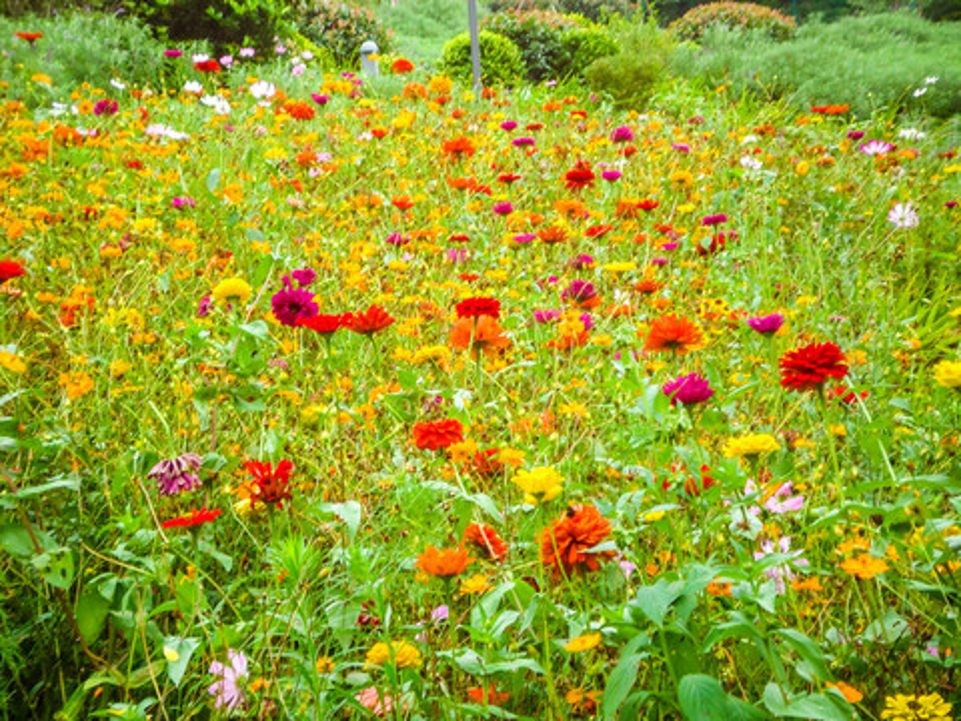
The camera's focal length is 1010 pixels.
Q1. What would a ruler say the yellow zinnia @ (751,445) is, lengthwise?
[A] 59 millimeters
[B] 28 millimeters
A1. [A] 59 millimeters

Q2. Could you figure out which of the green leaf @ (807,651) and the clump of red flowers @ (575,541) is farther away?
[A] the clump of red flowers
[B] the green leaf
A2. [A] the clump of red flowers

Q3. How wide must the gripper open to fit around the clump of red flowers @ (575,541)?
[A] 71 millimeters
[B] 143 millimeters
[C] 290 millimeters
[D] 35 millimeters
A3. [A] 71 millimeters

